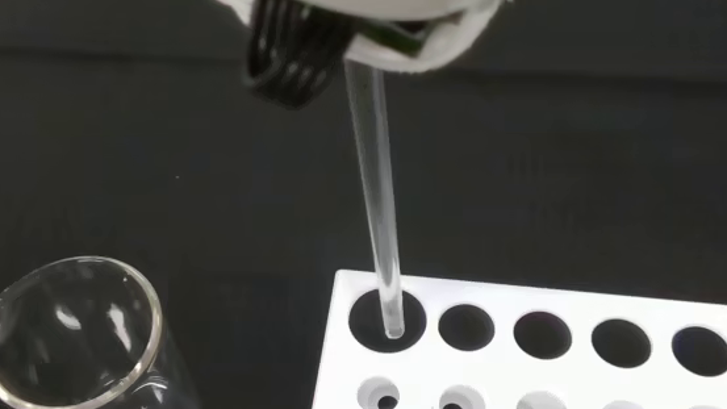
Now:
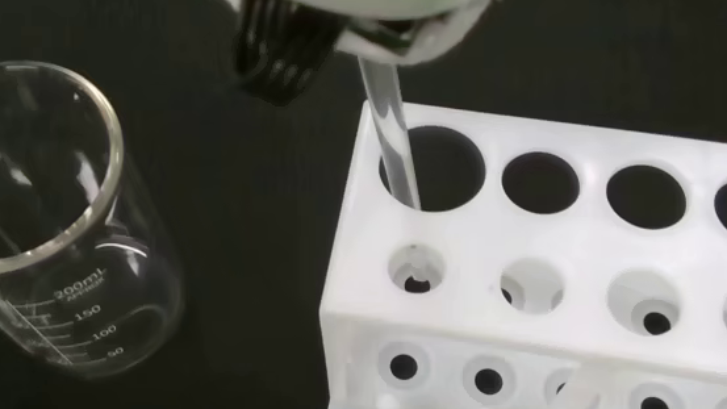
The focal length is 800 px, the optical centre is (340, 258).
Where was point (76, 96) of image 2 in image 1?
[125, 279]
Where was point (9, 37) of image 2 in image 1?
[54, 216]
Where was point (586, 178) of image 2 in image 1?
[498, 322]
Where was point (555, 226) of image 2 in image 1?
[475, 359]
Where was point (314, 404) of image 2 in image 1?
out of view
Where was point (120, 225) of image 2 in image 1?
[154, 369]
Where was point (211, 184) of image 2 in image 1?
[219, 328]
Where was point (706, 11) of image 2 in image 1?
[606, 172]
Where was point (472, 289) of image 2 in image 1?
out of view
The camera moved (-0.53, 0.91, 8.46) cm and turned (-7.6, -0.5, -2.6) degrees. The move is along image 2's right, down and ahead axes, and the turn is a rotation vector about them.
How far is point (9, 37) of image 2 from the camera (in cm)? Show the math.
Same point in image 1: (54, 216)
Lens distortion: small
Without the rotation = (54, 216) rotated by (7.6, 0.5, 2.6) degrees = (62, 95)
Disparity in y = 95 − 37 = 58 px
Pixels from centre = 95 − 258 = -163 px
Depth = (focal length × move down − pixels from centre × move ahead) / disparity = (800 × 0.91 − (-163) × 8.46) / 58 = (728 − (-1378.98)) / 58 = 2106.98 / 58 = 36.3 cm
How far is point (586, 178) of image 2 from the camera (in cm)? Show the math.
Same point in image 1: (498, 322)
Lens distortion: small
Without the rotation = (498, 322) rotated by (7.6, 0.5, 2.6) degrees = (504, 223)
Disparity in x = 504 − 586 = -82 px
Pixels from centre = 504 − 340 = 164 px
Depth = (focal length × move right − pixels from centre × move ahead) / disparity = (800 × (-0.53) − 164 × 8.46) / (-82) = (-424 − 1387.44) / (-82) = -1811.44 / (-82) = 22.1 cm
